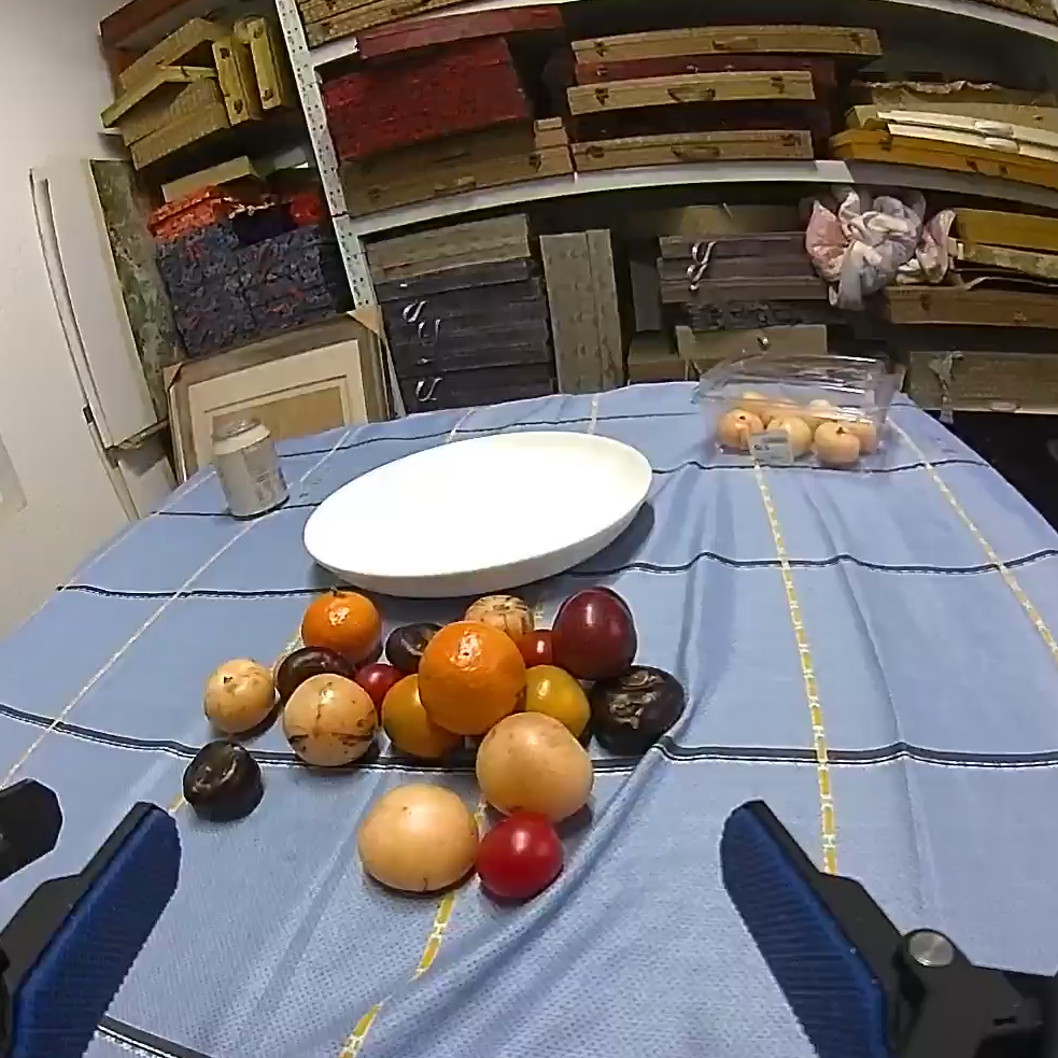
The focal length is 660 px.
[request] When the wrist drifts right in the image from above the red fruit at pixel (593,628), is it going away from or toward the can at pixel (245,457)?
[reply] away from
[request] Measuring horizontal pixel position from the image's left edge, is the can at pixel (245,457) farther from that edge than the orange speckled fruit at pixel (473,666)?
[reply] no
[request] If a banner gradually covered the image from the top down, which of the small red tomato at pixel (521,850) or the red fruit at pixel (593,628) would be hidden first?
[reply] the red fruit
